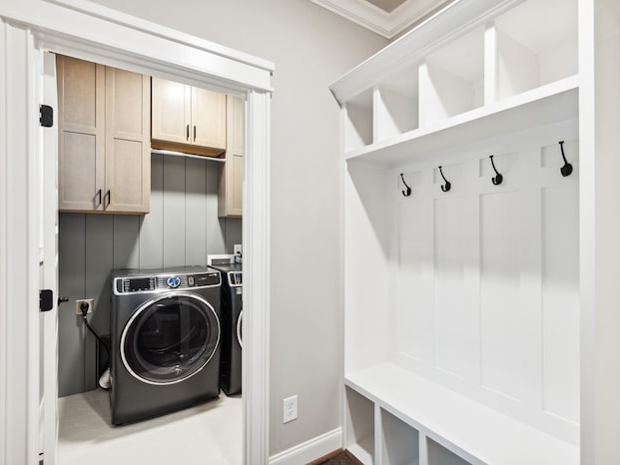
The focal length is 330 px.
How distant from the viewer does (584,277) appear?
3.09 feet

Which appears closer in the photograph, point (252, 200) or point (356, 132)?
point (252, 200)

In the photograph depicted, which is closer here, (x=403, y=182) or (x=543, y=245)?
(x=543, y=245)

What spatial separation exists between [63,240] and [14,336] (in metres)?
1.59

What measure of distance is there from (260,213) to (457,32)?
110 cm

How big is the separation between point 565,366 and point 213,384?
7.17ft

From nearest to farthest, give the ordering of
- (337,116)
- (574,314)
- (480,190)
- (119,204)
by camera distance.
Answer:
(574,314) → (480,190) → (337,116) → (119,204)

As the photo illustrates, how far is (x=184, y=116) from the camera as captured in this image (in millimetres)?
2536

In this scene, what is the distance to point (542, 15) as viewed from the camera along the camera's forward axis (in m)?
1.15

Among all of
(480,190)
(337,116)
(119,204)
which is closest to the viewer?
(480,190)

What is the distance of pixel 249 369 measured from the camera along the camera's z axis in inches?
62.2

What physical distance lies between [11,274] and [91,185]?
51.0 inches

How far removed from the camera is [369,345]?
1.96 m

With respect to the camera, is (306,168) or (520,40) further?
(306,168)

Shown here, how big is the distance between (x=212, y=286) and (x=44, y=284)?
1.18 metres

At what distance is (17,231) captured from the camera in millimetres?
1122

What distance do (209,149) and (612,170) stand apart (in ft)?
8.16

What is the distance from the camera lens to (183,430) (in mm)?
2167

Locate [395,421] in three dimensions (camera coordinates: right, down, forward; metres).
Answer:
(0.45, 0.99, 1.73)

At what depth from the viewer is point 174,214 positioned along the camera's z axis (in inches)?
112

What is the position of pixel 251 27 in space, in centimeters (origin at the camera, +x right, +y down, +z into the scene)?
(-28, -98, 158)

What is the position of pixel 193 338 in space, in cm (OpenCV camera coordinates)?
(-84, 77, 240)

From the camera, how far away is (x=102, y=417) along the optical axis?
226cm
